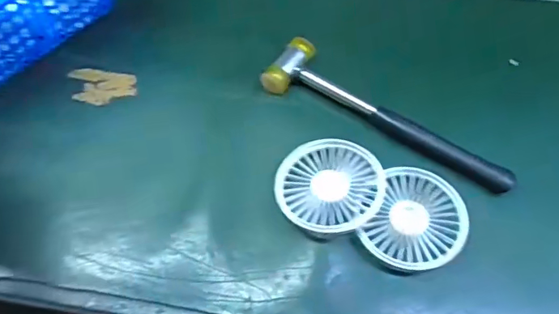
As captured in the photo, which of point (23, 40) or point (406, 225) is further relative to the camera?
point (23, 40)

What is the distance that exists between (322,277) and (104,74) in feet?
0.97

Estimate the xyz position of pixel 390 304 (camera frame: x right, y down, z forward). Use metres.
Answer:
(0.088, 0.117, 0.374)

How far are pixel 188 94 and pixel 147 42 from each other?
0.09 meters

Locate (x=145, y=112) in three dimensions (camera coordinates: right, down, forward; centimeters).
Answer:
(-12.9, -4.3, 45.7)

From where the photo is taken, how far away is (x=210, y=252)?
1.288 ft

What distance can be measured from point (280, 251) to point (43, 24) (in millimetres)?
307

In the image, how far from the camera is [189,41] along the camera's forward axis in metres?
0.50

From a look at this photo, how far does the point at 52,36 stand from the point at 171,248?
24.8 centimetres

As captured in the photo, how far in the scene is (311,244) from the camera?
39.3cm

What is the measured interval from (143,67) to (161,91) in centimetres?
4.0

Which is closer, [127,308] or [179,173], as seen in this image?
[127,308]

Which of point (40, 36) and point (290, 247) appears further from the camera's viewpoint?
point (40, 36)

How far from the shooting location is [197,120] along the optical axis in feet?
1.47

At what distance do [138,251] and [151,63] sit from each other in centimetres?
19.9

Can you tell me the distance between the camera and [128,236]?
1.307 feet

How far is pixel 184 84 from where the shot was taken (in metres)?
0.47

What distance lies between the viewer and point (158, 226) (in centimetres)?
40.2

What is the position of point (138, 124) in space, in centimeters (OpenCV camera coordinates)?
(-13.3, -3.1, 45.0)

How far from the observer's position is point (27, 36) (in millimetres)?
439

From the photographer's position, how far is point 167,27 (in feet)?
1.69
